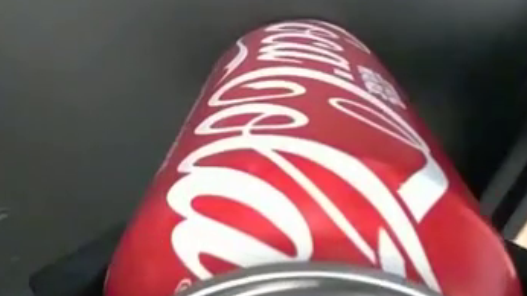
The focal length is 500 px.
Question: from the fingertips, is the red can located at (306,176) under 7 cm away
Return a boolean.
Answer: true

